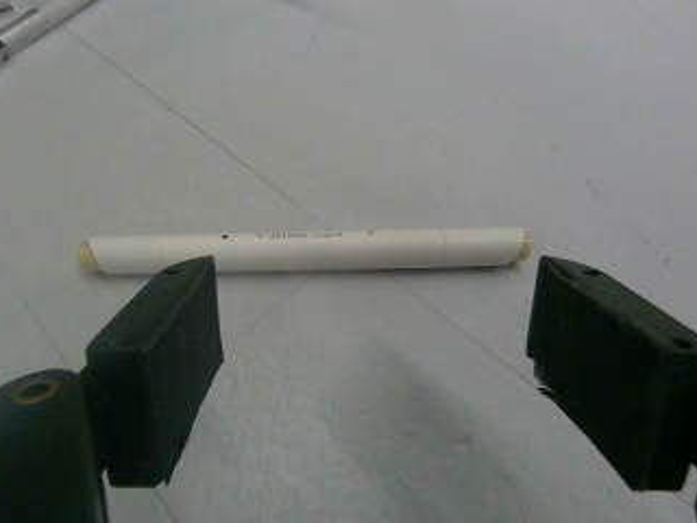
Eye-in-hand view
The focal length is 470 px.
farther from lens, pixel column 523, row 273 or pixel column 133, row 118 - Pixel column 133, row 118.
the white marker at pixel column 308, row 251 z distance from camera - 154 millimetres.
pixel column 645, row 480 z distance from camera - 71 millimetres.
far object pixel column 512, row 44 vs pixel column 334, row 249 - Pixel column 512, row 44.
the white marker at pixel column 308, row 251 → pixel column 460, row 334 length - 55 millimetres.
